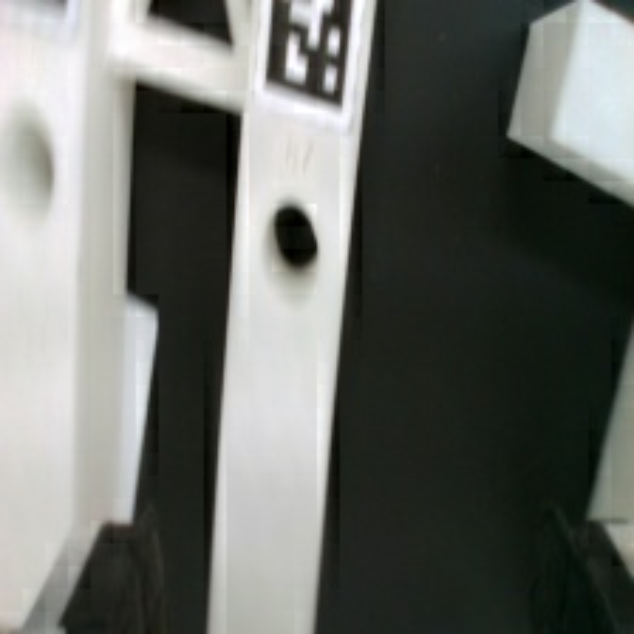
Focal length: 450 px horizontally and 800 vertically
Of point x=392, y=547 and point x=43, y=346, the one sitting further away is point x=392, y=547.
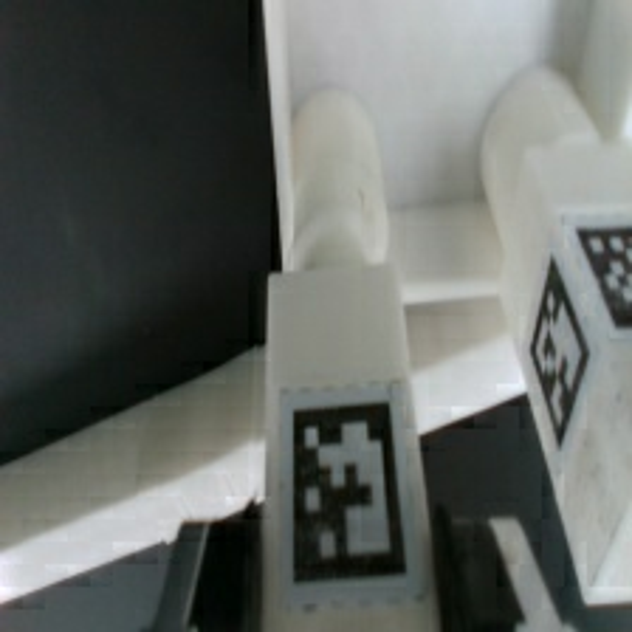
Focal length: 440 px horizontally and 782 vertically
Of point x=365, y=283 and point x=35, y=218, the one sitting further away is point x=35, y=218.
